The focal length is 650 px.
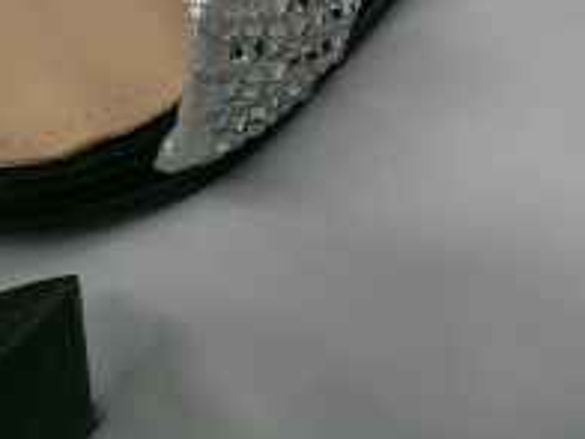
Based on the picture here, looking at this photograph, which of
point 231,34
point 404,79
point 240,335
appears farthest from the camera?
point 404,79

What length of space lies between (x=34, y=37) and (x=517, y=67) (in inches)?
3.42

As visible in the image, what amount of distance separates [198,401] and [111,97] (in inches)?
1.98

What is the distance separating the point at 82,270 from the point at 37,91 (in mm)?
30

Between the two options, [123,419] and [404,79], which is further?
[404,79]

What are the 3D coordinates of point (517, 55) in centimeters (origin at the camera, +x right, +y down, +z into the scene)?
(4.4, -3.2, 12.4)

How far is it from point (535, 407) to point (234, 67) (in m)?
0.06

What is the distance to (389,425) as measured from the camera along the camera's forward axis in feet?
0.30

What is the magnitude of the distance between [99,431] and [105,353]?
0.47 inches

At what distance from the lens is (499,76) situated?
12.2 centimetres

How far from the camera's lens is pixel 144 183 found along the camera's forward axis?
106 mm

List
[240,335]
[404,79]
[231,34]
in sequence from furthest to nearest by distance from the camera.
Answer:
[404,79] → [240,335] → [231,34]

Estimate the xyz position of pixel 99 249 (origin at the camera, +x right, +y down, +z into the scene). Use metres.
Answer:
(-0.032, 0.005, 0.110)

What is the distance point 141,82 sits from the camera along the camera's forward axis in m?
0.11

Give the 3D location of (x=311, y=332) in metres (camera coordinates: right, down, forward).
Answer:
(0.003, 0.018, 0.101)

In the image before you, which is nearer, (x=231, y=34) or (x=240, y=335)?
(x=231, y=34)

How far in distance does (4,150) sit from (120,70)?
0.076ft

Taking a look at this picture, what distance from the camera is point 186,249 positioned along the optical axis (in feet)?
0.36

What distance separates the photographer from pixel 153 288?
0.11 metres

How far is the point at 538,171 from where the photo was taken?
11.1cm

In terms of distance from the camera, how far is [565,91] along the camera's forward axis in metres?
0.12

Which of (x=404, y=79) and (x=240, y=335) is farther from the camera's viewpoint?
(x=404, y=79)

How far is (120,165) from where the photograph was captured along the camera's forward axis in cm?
10.3
